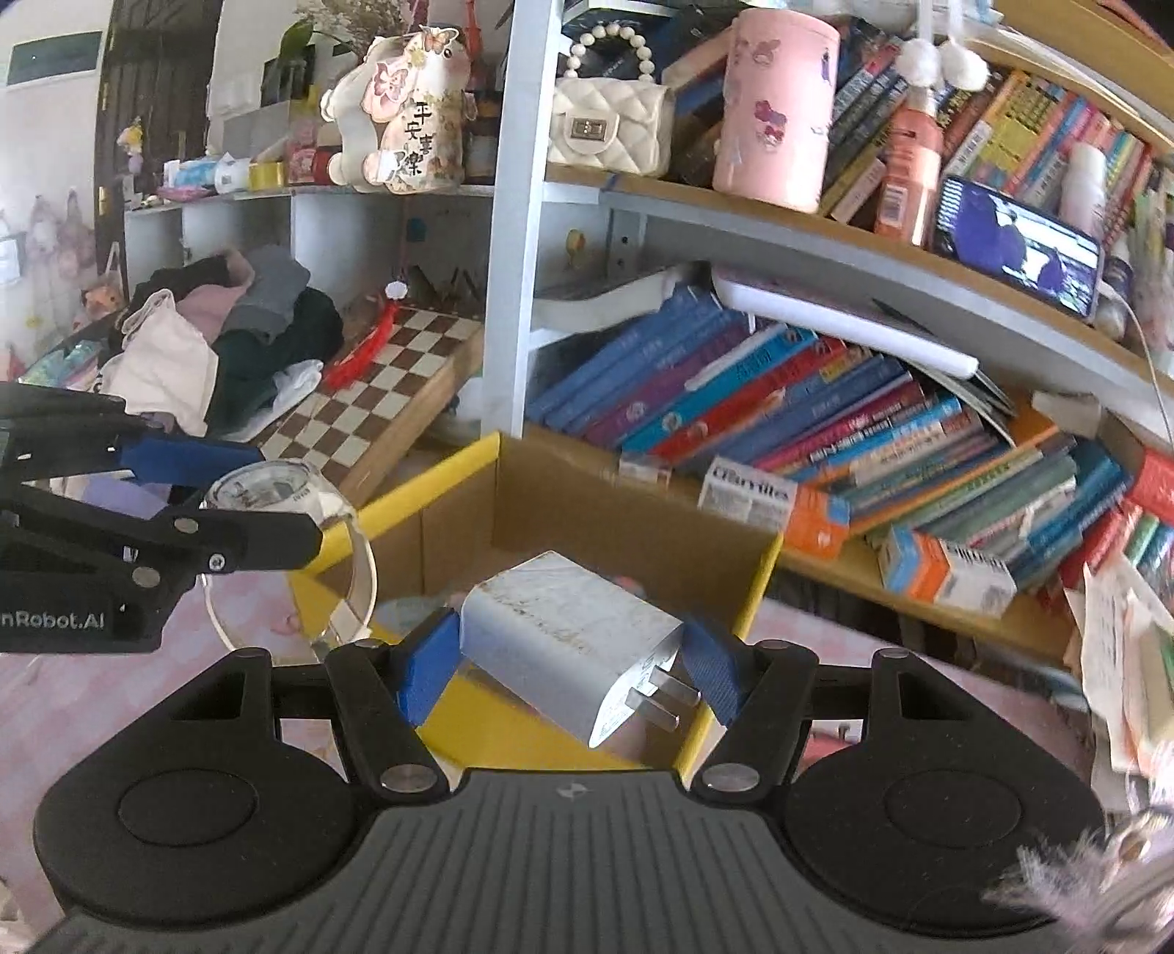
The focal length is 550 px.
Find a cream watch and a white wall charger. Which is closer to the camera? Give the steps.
Cream watch: pixel (266, 485), depth ≈ 16.7 cm
White wall charger: pixel (564, 637), depth ≈ 12.6 cm
Depths: 12.6 < 16.7
Closer to the camera: white wall charger
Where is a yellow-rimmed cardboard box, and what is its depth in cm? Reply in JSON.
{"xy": [503, 501], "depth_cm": 46.6}
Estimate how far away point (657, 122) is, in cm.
36.8
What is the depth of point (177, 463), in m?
0.16
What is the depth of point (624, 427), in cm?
57.5
